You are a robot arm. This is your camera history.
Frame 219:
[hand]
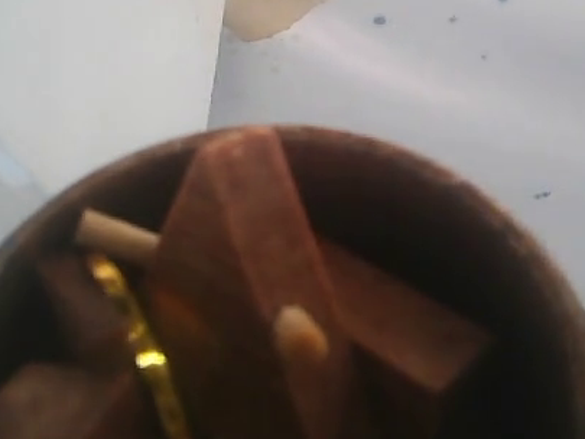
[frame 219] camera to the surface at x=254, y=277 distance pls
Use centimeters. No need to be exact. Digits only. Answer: 8
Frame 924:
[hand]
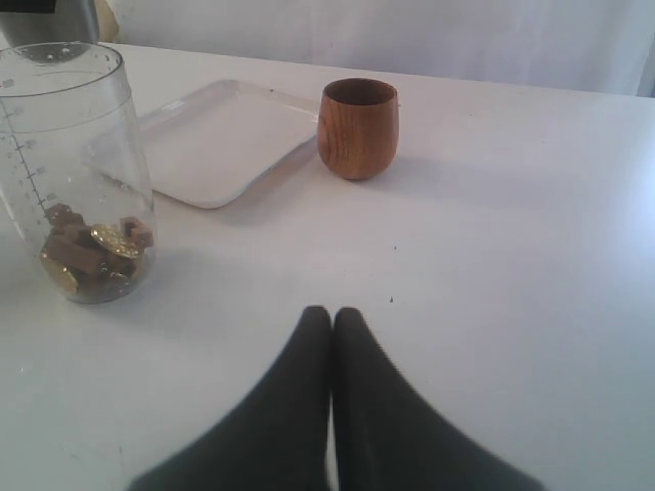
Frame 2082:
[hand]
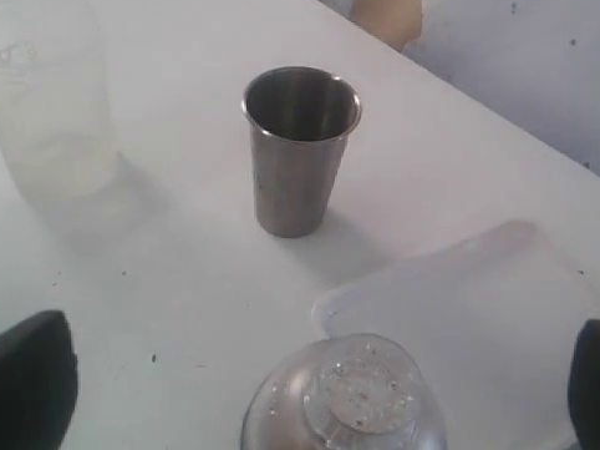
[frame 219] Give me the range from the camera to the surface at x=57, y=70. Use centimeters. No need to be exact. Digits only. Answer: 39
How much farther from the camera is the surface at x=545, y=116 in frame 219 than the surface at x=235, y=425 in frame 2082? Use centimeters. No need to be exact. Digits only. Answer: 18
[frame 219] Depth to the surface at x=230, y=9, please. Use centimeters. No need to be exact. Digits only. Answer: 69
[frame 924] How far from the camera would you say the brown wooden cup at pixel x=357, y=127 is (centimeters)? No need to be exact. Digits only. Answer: 43
